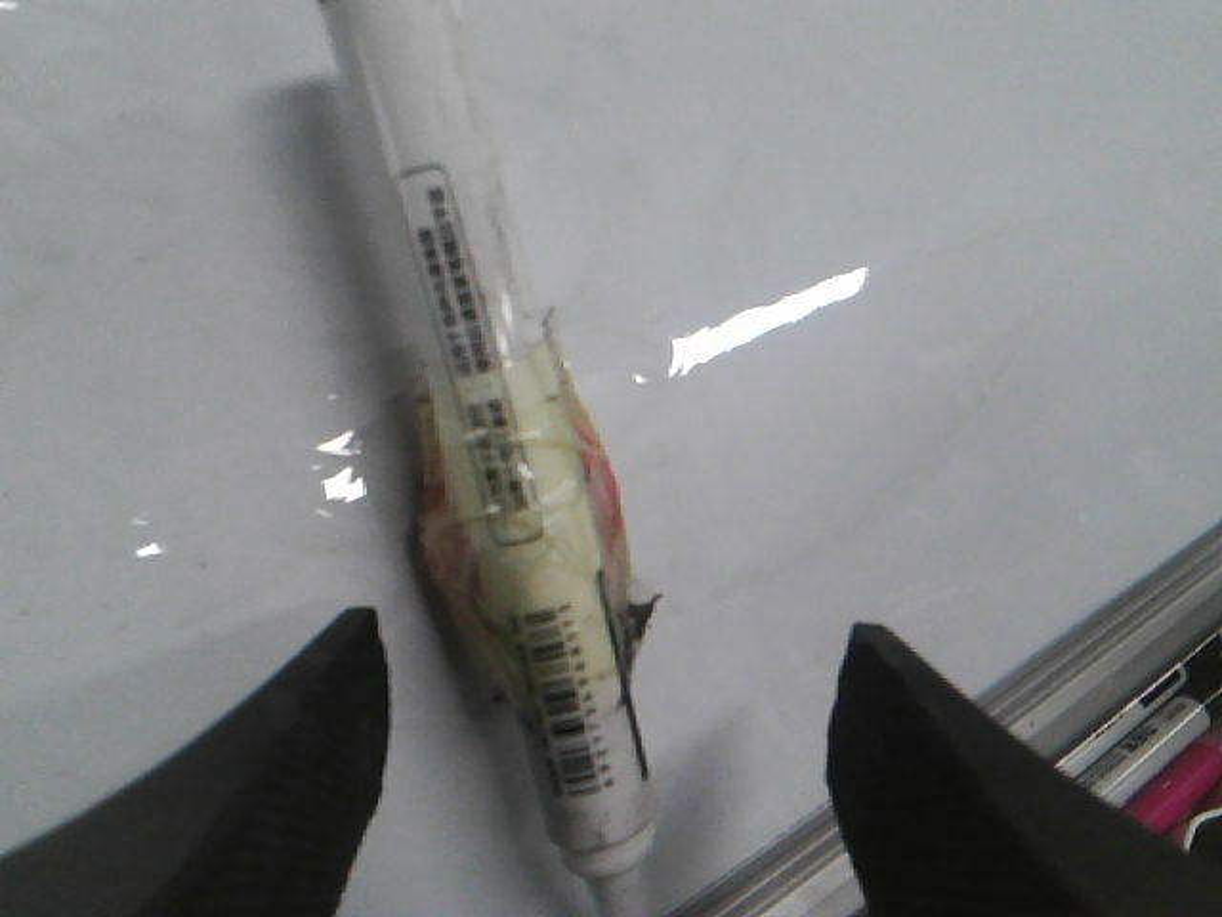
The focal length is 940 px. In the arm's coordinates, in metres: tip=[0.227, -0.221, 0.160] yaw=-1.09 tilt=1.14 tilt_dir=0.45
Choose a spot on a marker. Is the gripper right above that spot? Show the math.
Marker: at (524, 549)
Where the gripper would land: (608, 688)
Error right in the picture ≈ -0.012 m
Error up in the picture ≈ 0.007 m
Picture right, in the arm's axes = (cos(yaw), sin(yaw)) = (cos(-1.09), sin(-1.09)) = (0.462, -0.887)
Picture up, in the arm's axes = (-sin(yaw), cos(yaw)) = (0.887, 0.462)
Move = error right · picture right + error up · picture up = -0.012 · (0.462, -0.887) + 0.007 · (0.887, 0.462) = (0.001, 0.014) m
Goal = tip + move = (0.227, -0.221) + (0.001, 0.014) = (0.228, -0.207) m
Length of the move = √(0.001² + 0.014²) = 0.014 m
Lined up (within 0.02 m)? 0.014 < 0.02, so yes
